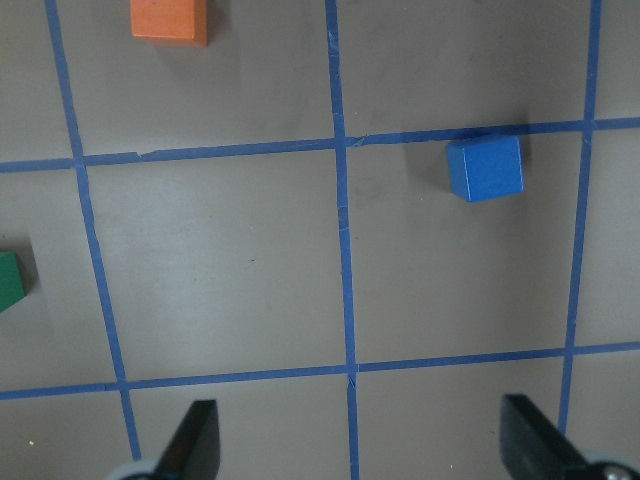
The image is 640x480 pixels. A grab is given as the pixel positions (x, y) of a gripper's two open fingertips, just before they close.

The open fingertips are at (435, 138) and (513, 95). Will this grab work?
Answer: No

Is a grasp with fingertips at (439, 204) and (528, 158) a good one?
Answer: Yes

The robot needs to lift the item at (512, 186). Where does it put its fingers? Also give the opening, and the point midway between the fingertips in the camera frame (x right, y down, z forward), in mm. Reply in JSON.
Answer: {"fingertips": [[432, 171], [528, 155]], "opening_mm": 88, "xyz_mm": [144, -69, 423]}

